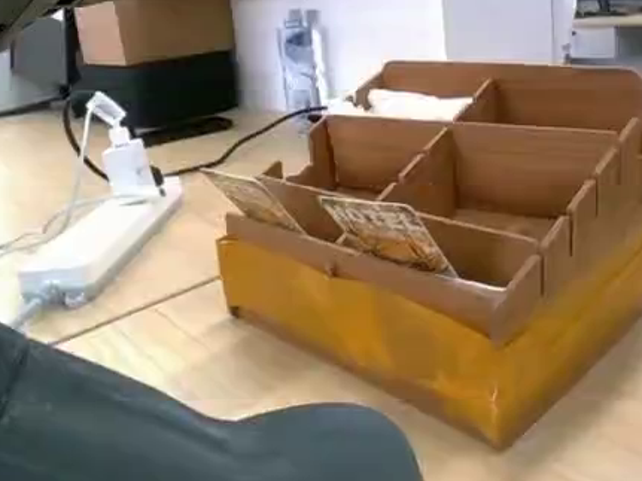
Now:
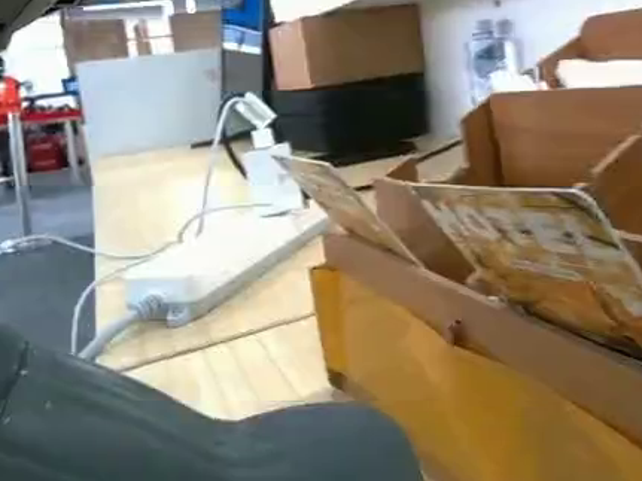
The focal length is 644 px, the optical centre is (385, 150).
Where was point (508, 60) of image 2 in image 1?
[315, 47]
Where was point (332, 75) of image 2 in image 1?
[146, 52]
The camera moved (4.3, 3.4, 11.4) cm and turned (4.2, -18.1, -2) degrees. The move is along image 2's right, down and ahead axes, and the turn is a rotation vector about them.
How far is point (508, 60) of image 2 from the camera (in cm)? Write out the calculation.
In image 1: (315, 47)
Lens distortion: small
With the camera's turn undone = (315, 47) rotated by (-4.2, 18.1, 2) degrees = (523, 95)
Parallax in y = 95 - 60 = 35 px
Pixels from centre = 95 - 150 = -55 px
Depth = (focal length · move down - pixels from centre · move ahead) / parallax = (644 · 3.4 - (-55) · 11.4) / 35 = (2189.6 - (-627)) / 35 = 2816.6 / 35 = 80.5 cm
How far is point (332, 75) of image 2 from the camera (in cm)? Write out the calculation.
In image 1: (146, 52)
Lens distortion: small
With the camera's turn undone = (146, 52) rotated by (-4.2, 18.1, 2) degrees = (363, 100)
Parallax in x = 363 - 332 = 31 px
Pixels from centre = 363 - 385 = -22 px
Depth = (focal length · move right - pixels from centre · move ahead) / parallax = (644 · 4.3 - (-22) · 11.4) / 31 = (2769.2 - (-250.8)) / 31 = 3020 / 31 = 97.4 cm
